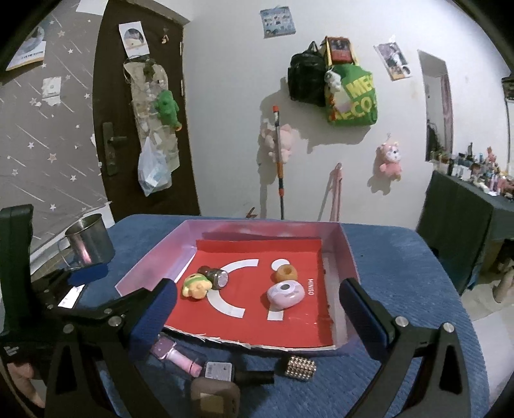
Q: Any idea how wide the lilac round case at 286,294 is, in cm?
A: The lilac round case at 286,294: about 5.2 cm.
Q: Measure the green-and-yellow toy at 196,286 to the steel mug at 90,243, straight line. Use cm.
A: Best guess: 31.2 cm.
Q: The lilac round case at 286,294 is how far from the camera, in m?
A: The depth is 0.254 m.
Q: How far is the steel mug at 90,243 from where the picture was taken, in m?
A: Depth: 0.338 m.
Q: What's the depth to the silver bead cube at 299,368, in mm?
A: I'd say 160 mm.
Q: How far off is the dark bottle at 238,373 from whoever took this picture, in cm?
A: I'd estimate 16.5 cm.
